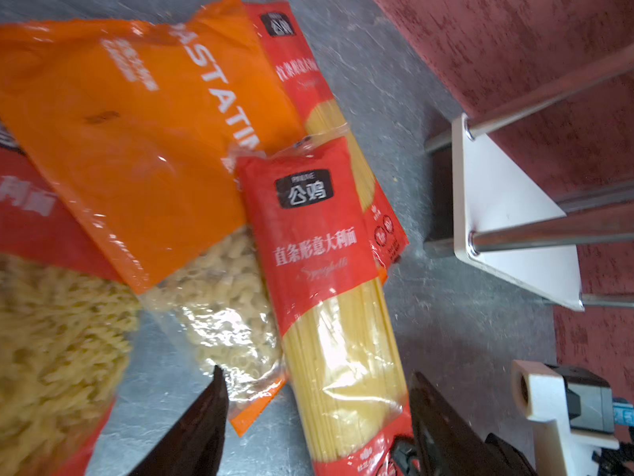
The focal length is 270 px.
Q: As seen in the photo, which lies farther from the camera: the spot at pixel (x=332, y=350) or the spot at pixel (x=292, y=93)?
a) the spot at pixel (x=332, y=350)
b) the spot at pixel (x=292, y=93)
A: b
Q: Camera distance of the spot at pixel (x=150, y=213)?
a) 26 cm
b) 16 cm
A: b
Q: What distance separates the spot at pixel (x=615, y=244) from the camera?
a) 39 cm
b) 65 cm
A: b
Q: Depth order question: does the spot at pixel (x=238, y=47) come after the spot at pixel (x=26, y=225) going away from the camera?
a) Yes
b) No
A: a
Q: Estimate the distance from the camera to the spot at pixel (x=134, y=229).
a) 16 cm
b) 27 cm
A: a
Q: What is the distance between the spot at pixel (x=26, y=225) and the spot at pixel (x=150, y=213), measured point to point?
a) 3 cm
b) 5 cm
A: b
